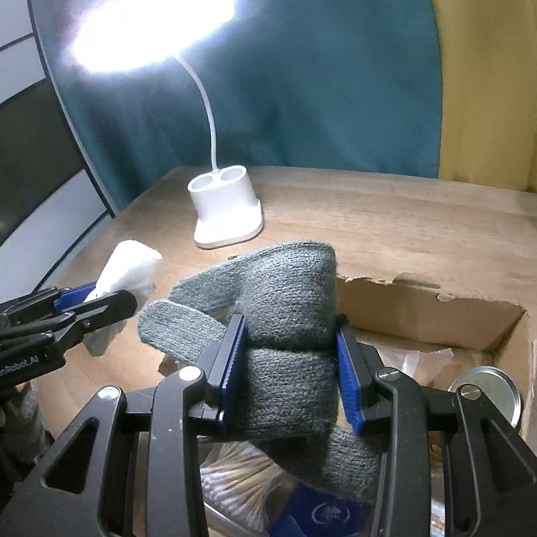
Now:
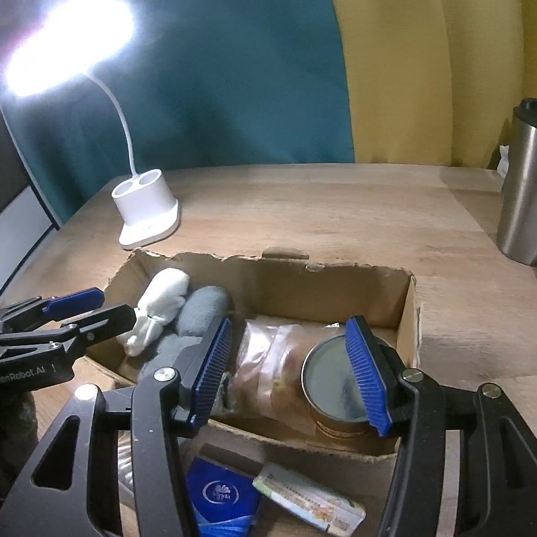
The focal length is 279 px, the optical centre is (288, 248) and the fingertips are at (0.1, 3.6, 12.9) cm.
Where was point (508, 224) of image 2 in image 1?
out of view
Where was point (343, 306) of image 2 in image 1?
[451, 331]
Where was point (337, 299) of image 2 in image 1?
[448, 325]
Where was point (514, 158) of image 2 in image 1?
out of view
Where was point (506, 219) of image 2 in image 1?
out of view
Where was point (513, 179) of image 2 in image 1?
out of view
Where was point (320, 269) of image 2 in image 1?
[450, 300]
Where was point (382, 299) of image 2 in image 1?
[490, 328]
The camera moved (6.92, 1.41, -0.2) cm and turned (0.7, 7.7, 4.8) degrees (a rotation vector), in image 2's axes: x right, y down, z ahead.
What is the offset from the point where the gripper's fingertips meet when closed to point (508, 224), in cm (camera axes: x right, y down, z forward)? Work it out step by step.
Match in image 1: out of view, so can't triangulate
Depth ~ 22.4 cm
Right of the camera ~ 23.0 cm
Down from the camera ~ -2.5 cm
Offset = (right, down, depth) - fingertips = (23.0, -2.5, 22.4) - (0.1, 3.6, 12.9) = (22.9, -6.1, 9.5) cm
Between the fingers? no
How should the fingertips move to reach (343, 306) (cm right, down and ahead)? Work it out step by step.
Match in image 1: (451, 331)
Lens distortion: too large to triangulate
Depth ~ 20.9 cm
Right of the camera ~ 4.2 cm
Down from the camera ~ 4.5 cm
Offset = (right, down, depth) - fingertips = (4.2, 4.5, 20.9) - (0.1, 3.6, 12.9) = (4.1, 0.9, 8.0) cm
Between the fingers? no
